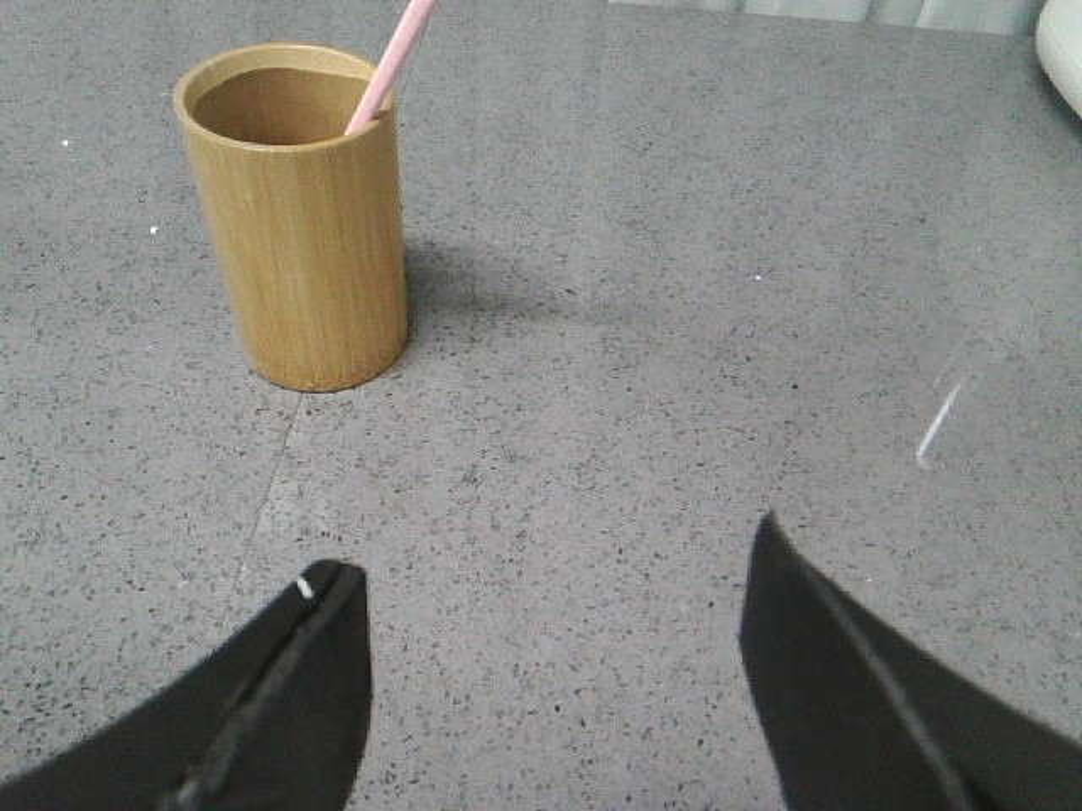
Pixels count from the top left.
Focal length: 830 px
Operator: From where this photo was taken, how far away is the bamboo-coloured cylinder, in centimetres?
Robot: 31.1
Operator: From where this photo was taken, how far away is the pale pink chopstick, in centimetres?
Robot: 29.4
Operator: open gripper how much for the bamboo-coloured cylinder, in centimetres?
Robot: 7.7
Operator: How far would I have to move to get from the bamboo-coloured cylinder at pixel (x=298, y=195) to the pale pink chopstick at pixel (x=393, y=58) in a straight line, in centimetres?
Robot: 6.1
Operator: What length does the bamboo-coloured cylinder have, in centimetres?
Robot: 14.9
